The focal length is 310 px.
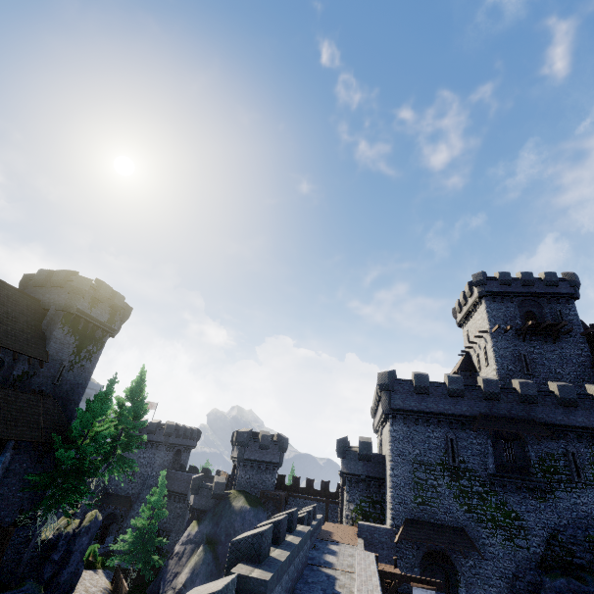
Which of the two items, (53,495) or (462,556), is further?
(462,556)

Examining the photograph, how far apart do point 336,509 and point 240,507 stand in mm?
12108

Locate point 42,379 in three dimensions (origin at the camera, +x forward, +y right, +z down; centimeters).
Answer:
(2766, -2226, 725)

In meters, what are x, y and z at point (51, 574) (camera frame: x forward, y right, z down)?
(23.75, -18.39, 20.82)

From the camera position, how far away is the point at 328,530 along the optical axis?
26.8 meters

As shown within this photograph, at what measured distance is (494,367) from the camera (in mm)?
35557

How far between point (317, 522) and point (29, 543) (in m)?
21.3

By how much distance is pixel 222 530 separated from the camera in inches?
1358

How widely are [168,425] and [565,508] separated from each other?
49.8m

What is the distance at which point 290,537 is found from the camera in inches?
601

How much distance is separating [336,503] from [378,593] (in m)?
31.5

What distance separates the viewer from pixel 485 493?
84.4 ft

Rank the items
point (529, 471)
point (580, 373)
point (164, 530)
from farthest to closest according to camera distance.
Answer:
point (164, 530)
point (580, 373)
point (529, 471)

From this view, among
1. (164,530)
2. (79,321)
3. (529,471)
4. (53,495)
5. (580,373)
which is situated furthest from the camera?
(164,530)

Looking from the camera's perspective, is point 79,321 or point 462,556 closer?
point 462,556

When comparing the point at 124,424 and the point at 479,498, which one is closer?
the point at 479,498

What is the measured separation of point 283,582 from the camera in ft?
38.9

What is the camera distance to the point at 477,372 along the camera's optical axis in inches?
1596

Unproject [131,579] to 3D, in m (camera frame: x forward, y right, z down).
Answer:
(34.50, -17.99, 30.82)

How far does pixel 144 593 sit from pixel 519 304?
176 ft

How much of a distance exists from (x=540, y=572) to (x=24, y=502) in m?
38.2

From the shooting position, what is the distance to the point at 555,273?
1499 inches

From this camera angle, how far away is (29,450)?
78.2 feet
